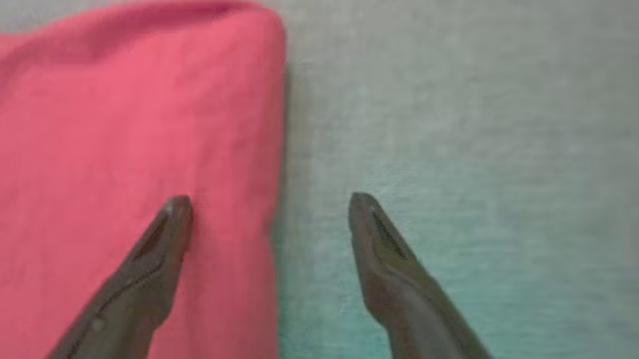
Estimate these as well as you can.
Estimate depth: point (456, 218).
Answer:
about 132 mm
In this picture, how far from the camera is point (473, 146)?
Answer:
about 137 mm
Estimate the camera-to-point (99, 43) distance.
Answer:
about 124 mm
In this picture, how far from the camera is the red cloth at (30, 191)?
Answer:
about 114 mm
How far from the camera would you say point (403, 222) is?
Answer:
about 132 mm
